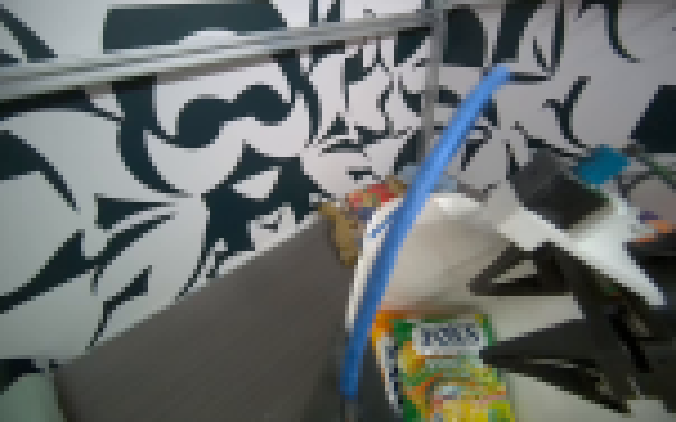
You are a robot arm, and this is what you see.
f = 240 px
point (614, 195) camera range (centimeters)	12.7
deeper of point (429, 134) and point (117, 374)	point (429, 134)
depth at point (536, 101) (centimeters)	58.0
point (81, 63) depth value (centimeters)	30.4
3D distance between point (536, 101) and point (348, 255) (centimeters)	57.7
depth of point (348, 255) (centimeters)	52.8
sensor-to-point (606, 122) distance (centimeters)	49.9
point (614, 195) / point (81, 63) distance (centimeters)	54.3
